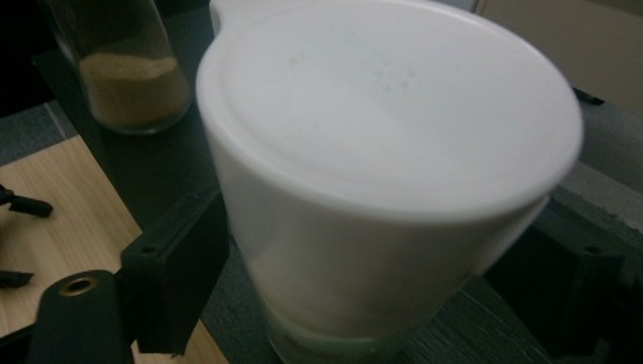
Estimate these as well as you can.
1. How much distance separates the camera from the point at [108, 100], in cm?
The point at [108, 100] sits about 16.7 cm away.
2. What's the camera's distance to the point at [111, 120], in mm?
Its depth is about 176 mm.
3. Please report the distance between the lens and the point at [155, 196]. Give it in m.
Close to 0.162 m.
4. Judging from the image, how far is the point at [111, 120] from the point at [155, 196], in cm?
About 5.2 cm.
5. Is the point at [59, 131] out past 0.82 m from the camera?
Yes.
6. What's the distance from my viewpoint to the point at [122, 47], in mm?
About 151 mm from the camera.
